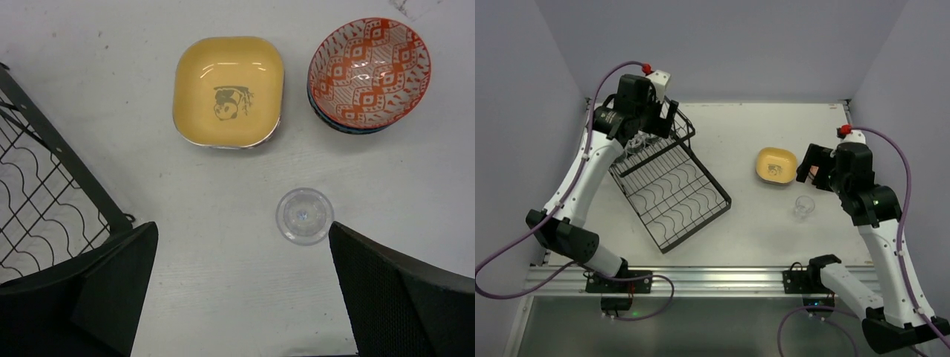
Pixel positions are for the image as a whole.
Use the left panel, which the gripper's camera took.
Is the red-brown bowl at pixel (369, 69) to the gripper's left or to its right?
right
What side-to-side motion aligns the claw with the blue bowl at pixel (349, 129)?
116 millimeters to the right
Is the yellow plate at pixel (228, 91) positioned less than 200 millimeters from the arm's fingertips? Reply YES or NO.
NO
